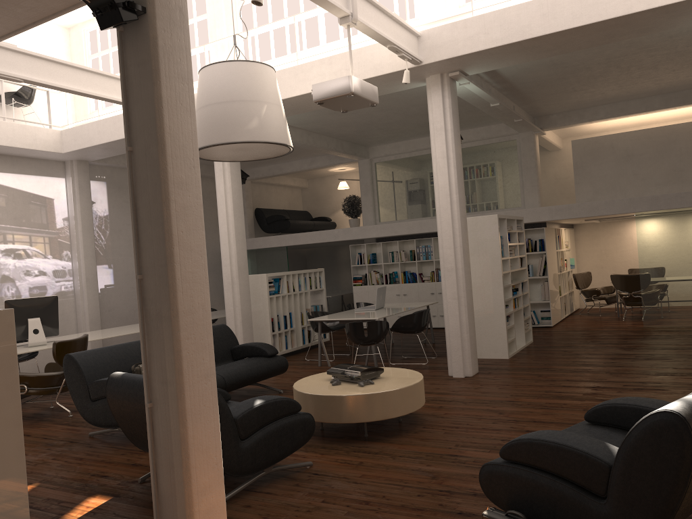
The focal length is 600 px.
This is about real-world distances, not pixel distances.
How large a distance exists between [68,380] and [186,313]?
14.5ft

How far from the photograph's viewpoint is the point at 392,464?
598cm

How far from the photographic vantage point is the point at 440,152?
388 inches

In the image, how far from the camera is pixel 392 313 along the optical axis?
1174 centimetres

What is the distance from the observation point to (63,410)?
966 centimetres

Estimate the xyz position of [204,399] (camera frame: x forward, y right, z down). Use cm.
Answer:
(449, -106, 105)

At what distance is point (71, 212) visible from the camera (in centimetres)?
1459

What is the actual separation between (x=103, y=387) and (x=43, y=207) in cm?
825

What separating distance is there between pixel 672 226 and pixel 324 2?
10.3 m

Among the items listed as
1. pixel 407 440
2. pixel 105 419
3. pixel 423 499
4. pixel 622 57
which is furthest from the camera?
pixel 622 57

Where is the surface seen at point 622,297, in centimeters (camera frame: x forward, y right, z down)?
(1513, 698, 95)

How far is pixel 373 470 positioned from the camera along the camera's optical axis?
5849mm

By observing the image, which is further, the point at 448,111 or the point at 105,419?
the point at 448,111

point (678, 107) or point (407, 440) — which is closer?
point (407, 440)

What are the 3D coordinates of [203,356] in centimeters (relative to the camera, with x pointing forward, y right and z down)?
(451, -108, 73)

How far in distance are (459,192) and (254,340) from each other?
5.78 meters

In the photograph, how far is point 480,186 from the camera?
16.3 metres

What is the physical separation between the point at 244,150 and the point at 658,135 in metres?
11.1

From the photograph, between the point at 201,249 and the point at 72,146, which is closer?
the point at 201,249

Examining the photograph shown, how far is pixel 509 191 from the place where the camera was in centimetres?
1587

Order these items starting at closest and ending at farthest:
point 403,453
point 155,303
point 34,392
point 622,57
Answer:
point 155,303, point 403,453, point 34,392, point 622,57

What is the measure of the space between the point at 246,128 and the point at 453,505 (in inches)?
197

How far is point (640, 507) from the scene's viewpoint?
3.36 metres
